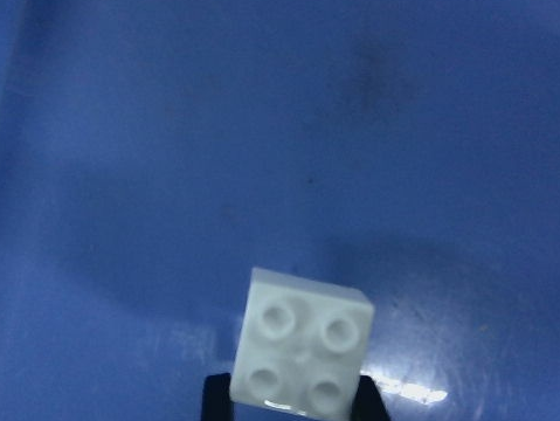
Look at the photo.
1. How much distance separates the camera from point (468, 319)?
0.182 m
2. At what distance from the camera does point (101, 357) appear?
0.180 m
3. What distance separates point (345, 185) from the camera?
0.175 m
